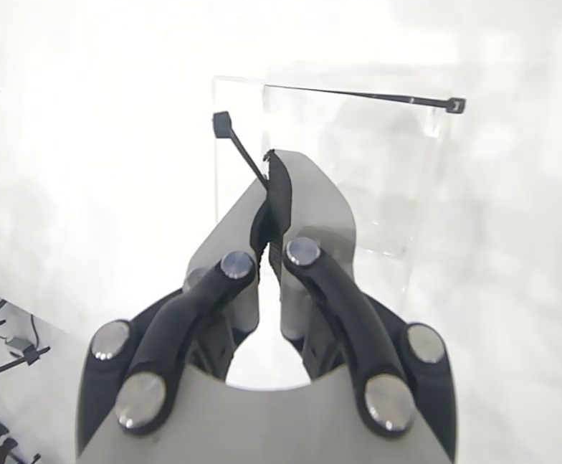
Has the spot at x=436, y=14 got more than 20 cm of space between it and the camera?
no
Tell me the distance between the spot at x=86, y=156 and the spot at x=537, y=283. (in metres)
~0.296 m
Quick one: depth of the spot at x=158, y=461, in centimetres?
5.7 cm, roughly.
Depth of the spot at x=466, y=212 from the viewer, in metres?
I'd estimate 0.150 m.
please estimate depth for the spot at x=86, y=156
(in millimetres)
Maybe 246 mm.
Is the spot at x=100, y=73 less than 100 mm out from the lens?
no
